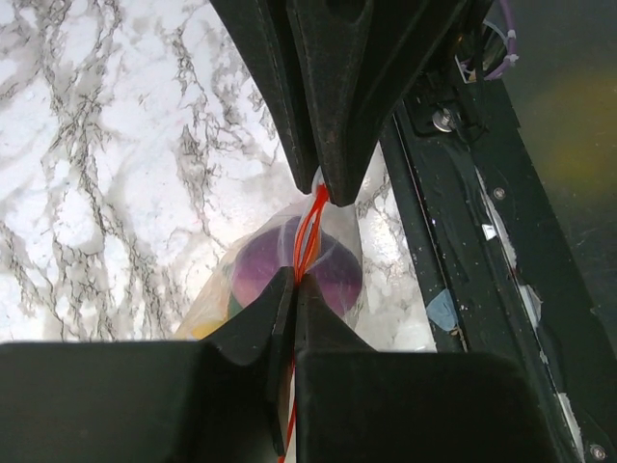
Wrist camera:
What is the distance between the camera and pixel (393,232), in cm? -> Roughly 37.8 centimetres.
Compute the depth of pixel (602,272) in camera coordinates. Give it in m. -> Around 0.358 metres.
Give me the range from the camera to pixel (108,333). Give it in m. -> 0.356 metres from the camera.
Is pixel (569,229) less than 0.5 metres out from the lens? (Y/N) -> Y
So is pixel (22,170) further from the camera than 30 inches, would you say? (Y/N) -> N
